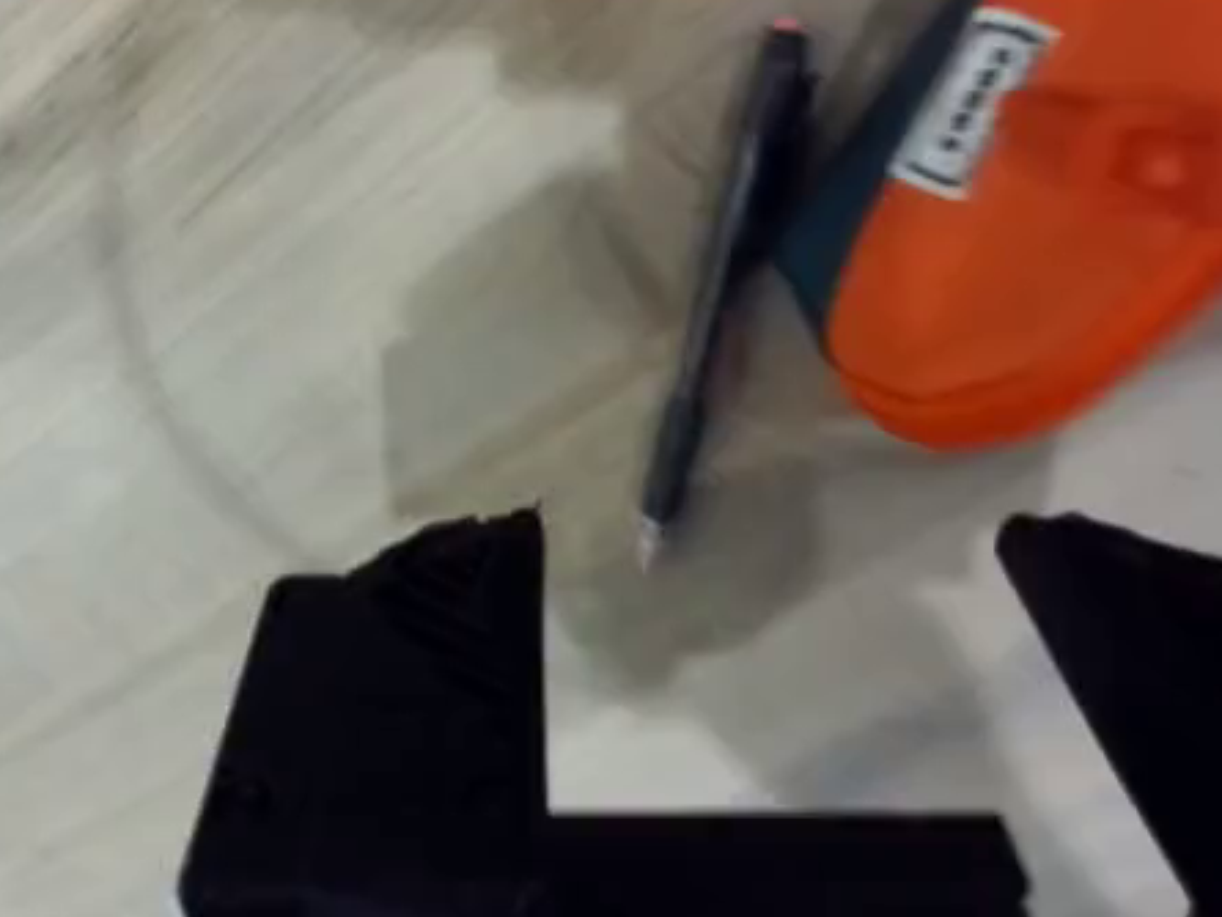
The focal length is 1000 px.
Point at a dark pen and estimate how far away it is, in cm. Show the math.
Pixel: (778, 108)
Opposite edges: (661, 551), (801, 26)
Size in the image = sqrt((801 - 661)**2 + (551 - 26)**2) = 543 px
Actual size ~ 14.0 cm
Distance = focal length * actual size / size in the image = 1000 * 14.0 / 543 = 25.8 cm
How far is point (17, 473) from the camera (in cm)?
28.4
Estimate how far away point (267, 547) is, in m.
0.29
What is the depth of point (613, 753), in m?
0.31
